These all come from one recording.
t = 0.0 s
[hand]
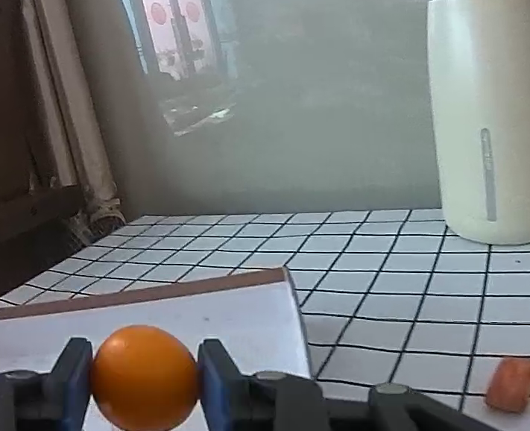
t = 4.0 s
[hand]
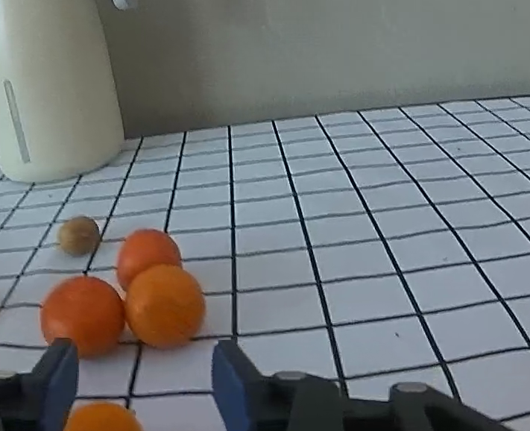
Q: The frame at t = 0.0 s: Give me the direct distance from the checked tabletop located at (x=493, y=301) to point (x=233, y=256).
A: 10.7 inches
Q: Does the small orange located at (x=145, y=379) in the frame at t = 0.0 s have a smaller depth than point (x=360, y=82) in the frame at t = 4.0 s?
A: yep
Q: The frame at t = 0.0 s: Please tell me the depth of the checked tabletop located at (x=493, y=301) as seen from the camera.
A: 15.0 inches
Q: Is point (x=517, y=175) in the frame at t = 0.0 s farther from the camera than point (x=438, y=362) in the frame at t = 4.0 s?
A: yep
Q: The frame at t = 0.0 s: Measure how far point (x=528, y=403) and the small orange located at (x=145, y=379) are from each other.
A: 9.3 inches
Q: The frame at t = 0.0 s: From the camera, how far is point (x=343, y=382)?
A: 12.9 inches
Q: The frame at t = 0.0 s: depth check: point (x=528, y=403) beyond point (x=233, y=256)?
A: nope
